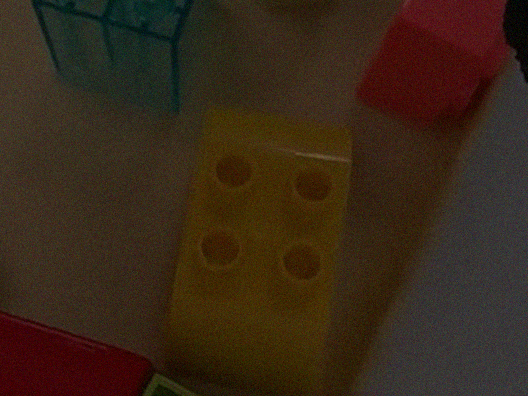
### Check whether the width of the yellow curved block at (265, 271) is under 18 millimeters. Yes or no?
No.

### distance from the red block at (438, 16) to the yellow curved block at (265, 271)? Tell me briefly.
64 millimeters or so.

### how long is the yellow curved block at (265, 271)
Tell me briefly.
That's around 59 millimeters.

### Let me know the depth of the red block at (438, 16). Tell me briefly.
Roughly 134 millimeters from the viewpoint.

